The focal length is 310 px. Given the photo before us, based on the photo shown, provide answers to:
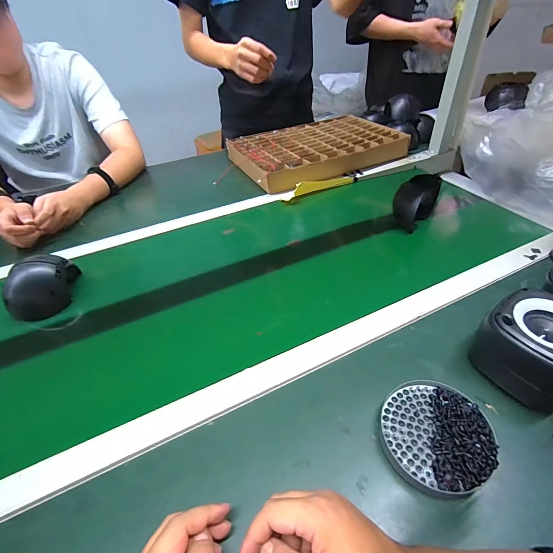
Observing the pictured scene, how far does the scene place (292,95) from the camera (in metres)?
1.02

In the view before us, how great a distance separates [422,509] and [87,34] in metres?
2.47

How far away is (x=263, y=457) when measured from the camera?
1.107 feet

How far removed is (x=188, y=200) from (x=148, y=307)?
0.47 meters

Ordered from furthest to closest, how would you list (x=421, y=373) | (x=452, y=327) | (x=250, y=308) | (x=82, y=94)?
(x=250, y=308)
(x=82, y=94)
(x=452, y=327)
(x=421, y=373)

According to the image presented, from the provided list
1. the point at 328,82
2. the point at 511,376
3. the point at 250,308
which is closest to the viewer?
the point at 511,376

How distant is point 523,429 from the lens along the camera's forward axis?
334 millimetres

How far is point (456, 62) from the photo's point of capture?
0.76 m

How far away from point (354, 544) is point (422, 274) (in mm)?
945

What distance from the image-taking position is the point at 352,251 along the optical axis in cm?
111.4

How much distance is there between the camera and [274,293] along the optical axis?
1.18 metres

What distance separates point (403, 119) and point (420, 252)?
41.2cm

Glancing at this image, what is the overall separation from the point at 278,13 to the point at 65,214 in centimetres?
77.5

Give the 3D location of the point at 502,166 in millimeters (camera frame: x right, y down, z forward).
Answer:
(569, -275, 767)

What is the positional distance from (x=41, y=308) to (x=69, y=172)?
2.076 ft

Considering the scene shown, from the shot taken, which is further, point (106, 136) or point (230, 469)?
point (106, 136)

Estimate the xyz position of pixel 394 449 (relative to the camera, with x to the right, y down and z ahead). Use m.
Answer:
(0.124, 0.182, 0.319)

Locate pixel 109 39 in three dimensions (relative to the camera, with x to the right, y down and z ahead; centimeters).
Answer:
(-94.0, -134.3, 184.6)

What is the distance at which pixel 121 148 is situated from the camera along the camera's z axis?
0.89 metres

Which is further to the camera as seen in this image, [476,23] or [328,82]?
[328,82]

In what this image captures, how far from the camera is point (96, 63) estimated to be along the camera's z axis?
1.91 m

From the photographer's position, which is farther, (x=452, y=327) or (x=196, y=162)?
(x=196, y=162)

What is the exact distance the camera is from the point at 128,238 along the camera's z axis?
681 millimetres
